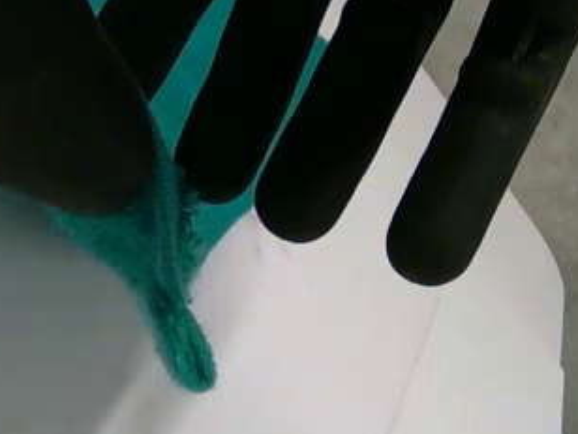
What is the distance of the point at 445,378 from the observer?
1.250 feet

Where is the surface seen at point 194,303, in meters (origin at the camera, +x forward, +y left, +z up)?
(0.260, 0.034, -0.031)

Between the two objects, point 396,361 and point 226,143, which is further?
point 396,361

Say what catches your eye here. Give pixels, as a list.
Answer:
- green towel (167, 312)

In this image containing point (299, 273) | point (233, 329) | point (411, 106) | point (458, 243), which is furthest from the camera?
point (411, 106)

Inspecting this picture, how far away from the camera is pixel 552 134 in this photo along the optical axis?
651 mm

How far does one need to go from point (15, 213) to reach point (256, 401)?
106mm

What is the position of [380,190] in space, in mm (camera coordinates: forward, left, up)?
(438, -51, 15)

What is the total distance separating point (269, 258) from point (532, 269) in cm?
35.1

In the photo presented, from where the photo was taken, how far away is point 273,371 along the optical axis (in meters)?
0.275

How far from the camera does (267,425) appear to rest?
0.845 feet

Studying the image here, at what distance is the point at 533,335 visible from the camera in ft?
1.708

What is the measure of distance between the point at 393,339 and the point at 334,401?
72 millimetres

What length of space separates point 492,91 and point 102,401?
0.461 ft

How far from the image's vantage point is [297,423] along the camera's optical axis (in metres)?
0.271

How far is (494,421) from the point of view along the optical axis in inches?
15.73

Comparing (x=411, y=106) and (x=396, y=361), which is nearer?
(x=396, y=361)

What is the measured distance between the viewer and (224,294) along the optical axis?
276 millimetres
